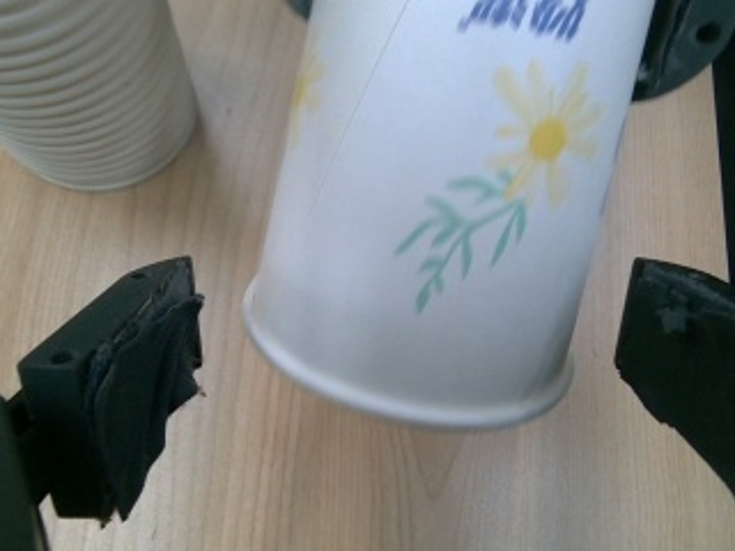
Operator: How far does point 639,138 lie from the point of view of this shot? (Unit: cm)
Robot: 22.7 cm
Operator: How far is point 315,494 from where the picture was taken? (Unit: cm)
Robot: 17.4 cm
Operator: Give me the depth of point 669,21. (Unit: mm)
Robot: 80 mm
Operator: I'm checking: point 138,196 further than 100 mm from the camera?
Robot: Yep
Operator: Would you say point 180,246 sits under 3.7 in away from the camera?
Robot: Nope
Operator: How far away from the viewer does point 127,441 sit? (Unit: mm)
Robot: 72 mm
